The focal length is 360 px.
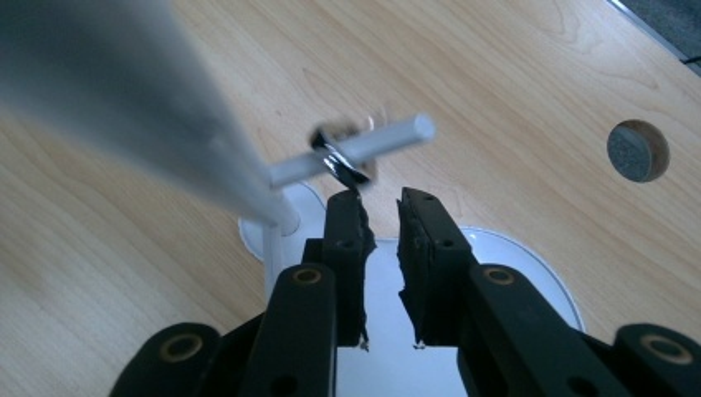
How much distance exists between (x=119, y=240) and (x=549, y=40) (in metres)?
0.347

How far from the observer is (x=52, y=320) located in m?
0.230

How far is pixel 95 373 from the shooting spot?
8.95 inches

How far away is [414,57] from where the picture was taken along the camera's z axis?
270 millimetres

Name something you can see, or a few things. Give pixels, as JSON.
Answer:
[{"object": "small dark metal ring", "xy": [344, 166]}, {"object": "short white crossbar", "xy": [364, 149]}]

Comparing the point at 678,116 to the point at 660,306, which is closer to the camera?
the point at 660,306

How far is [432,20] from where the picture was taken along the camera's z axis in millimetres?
275

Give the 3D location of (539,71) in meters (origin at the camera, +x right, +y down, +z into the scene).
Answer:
(0.145, -0.097, 0.274)

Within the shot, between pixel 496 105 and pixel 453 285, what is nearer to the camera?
pixel 453 285

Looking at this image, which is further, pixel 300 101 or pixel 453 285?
pixel 300 101

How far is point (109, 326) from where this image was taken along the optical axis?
232mm

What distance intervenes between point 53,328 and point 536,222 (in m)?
0.333

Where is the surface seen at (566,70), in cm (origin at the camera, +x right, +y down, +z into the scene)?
(16.7, -9.9, 27.5)

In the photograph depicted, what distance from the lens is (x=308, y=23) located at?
26.8 cm

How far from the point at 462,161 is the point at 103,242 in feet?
0.831

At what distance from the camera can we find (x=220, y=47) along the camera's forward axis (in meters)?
0.262

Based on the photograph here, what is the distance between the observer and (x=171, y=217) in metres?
0.243

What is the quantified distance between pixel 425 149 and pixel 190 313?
19.6 cm
